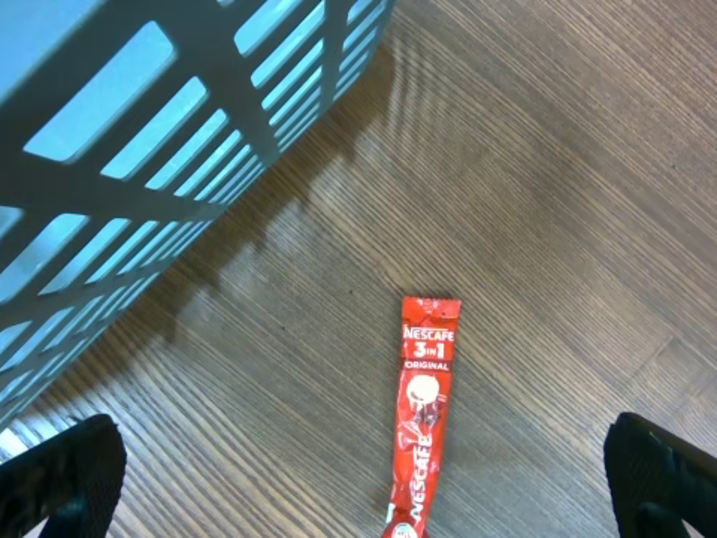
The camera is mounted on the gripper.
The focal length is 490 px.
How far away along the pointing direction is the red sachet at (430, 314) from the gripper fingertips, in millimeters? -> ~174 mm
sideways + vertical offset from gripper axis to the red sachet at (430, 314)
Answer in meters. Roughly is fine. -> 0.04 m to the right, then 0.08 m down
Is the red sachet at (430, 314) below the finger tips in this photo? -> no
